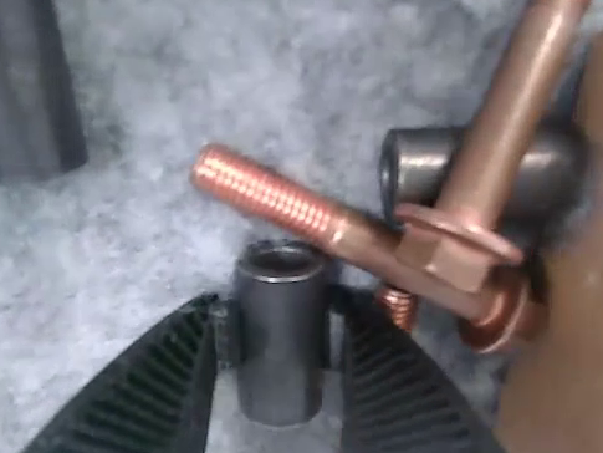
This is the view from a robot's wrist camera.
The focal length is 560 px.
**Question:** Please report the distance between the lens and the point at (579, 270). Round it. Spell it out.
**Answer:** Twelve centimetres

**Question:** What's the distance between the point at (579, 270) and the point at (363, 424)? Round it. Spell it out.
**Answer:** Six centimetres

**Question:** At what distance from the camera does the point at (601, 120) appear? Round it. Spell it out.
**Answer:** Twelve centimetres

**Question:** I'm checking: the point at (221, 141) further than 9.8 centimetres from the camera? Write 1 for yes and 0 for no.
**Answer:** 1

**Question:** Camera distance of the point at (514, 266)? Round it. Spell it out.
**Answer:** Thirteen centimetres

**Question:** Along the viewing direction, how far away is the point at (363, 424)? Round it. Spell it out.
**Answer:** Nine centimetres

